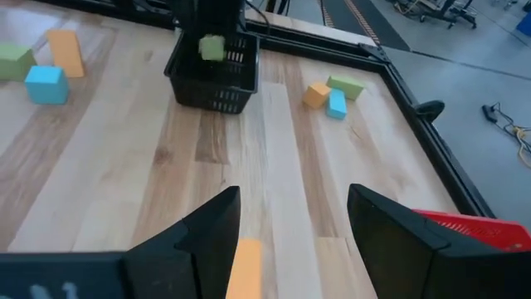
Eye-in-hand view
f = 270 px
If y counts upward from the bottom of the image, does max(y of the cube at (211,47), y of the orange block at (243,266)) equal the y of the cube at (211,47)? Yes
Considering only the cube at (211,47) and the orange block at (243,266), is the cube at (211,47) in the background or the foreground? The background
